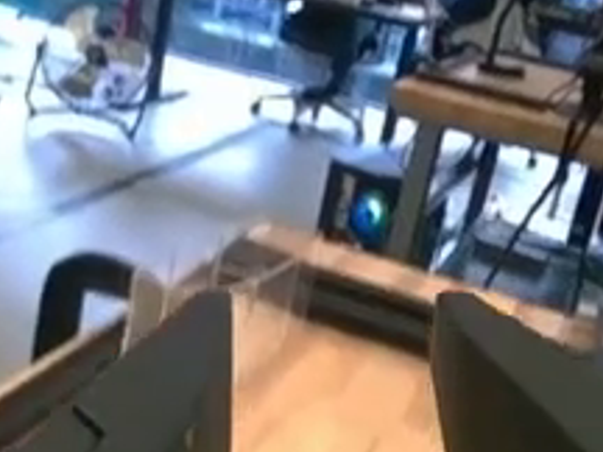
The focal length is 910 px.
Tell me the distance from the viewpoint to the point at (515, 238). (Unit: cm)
286.3cm
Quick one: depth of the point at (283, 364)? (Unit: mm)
667mm
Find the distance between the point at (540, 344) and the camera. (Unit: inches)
3.6in
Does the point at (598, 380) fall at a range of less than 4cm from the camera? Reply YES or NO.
NO
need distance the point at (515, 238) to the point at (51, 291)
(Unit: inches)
92.5in
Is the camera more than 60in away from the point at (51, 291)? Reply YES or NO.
NO
